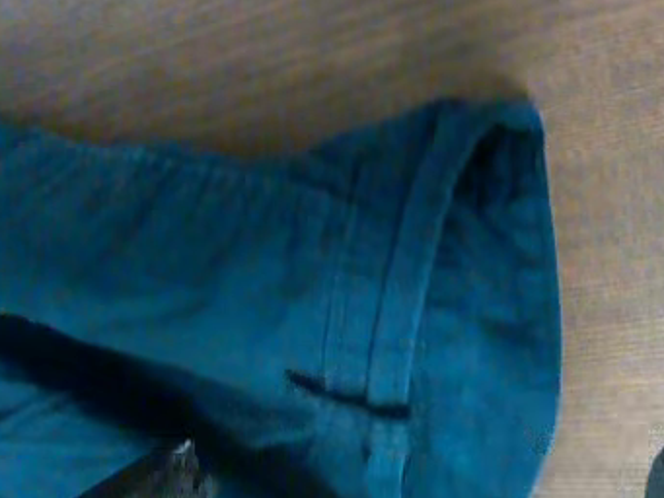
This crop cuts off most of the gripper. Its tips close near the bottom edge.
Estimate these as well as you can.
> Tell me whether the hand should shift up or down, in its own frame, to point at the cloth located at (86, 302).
Down
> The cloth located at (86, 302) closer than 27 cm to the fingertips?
Yes
